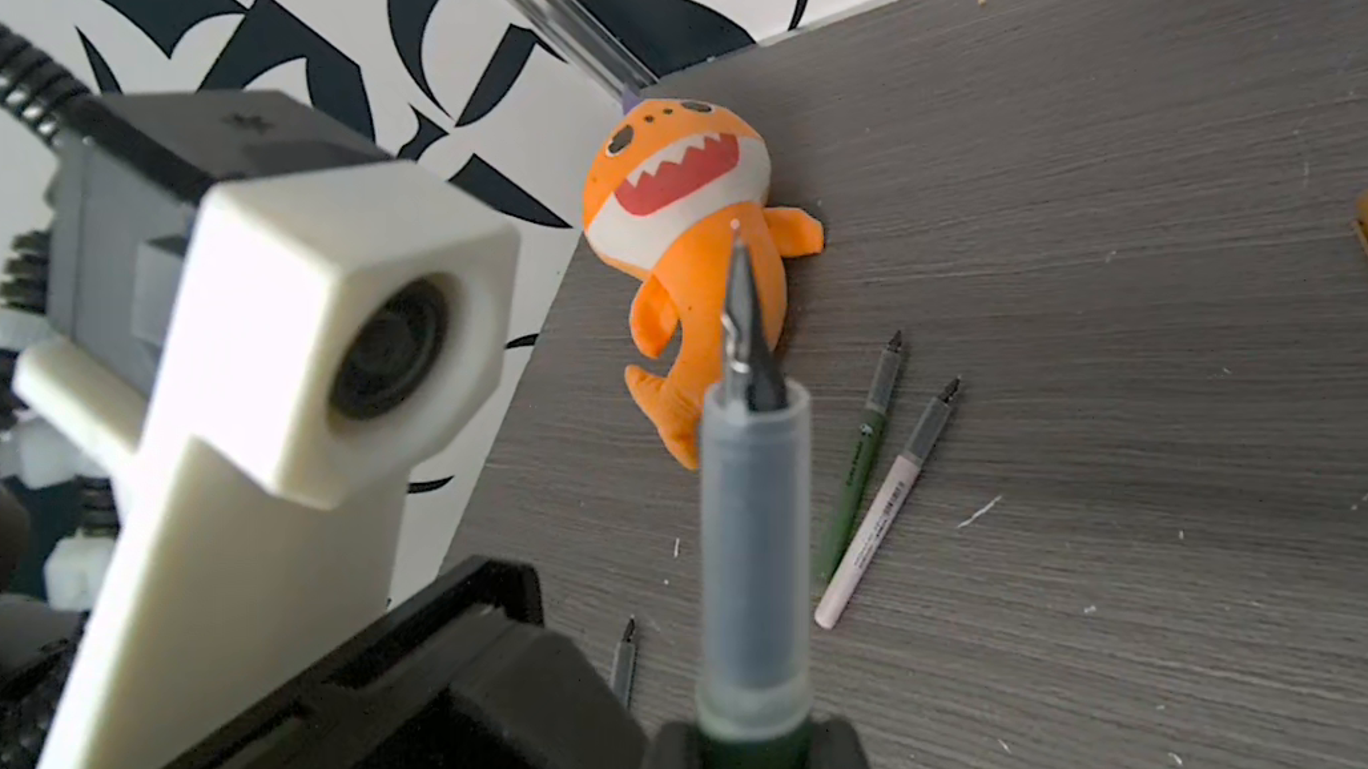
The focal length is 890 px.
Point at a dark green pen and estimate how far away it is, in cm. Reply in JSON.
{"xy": [885, 374], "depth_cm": 45.5}
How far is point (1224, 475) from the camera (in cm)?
33.0
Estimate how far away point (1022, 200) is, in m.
0.46
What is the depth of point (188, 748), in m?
0.12
